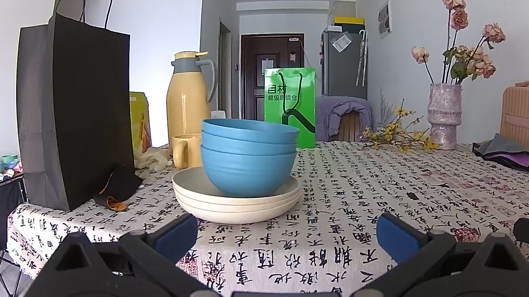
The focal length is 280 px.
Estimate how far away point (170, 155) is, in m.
0.750
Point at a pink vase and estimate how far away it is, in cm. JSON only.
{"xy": [444, 109], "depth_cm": 88.7}
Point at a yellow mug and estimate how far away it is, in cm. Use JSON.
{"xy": [185, 145], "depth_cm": 63.8}
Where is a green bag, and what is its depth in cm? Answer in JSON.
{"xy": [288, 87], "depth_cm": 92.7}
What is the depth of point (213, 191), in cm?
46.3
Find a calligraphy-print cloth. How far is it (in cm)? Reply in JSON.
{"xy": [321, 246], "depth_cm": 30.8}
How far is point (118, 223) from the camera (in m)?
0.335
